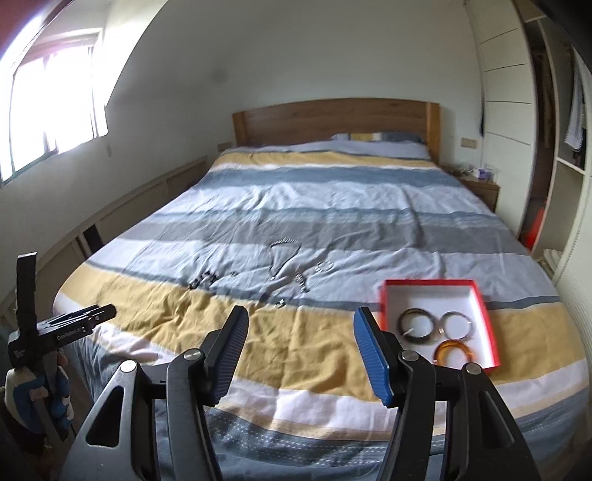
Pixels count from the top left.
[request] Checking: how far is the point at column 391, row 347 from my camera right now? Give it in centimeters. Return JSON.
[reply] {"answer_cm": 8.1}
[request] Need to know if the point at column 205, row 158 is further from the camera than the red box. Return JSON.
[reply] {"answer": true}
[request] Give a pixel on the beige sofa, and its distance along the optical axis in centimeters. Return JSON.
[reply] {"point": null, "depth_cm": null}
